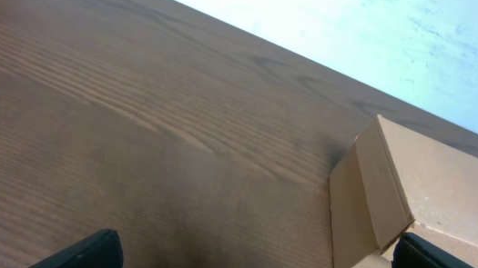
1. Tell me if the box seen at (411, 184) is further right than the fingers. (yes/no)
Yes
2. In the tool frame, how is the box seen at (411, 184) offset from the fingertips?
0.118 meters right, 0.054 meters down, 0.116 meters forward
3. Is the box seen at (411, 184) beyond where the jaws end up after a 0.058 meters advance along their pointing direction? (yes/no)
Yes
